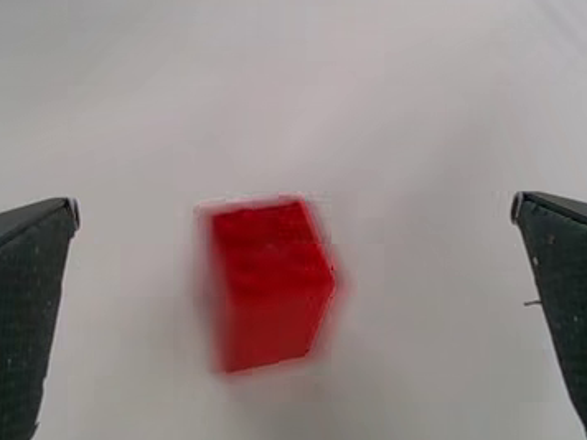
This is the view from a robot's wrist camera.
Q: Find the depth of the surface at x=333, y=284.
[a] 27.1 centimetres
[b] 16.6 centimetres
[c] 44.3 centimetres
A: b
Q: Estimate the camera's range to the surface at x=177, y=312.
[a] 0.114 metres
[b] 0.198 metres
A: b
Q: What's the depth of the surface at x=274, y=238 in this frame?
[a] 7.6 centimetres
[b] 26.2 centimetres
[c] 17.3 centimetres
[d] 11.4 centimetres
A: c
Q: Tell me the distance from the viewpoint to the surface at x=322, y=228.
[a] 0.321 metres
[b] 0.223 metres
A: b
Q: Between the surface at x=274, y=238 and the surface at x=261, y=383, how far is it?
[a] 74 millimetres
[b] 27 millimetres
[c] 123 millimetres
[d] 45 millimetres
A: d
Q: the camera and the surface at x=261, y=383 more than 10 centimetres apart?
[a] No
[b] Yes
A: b
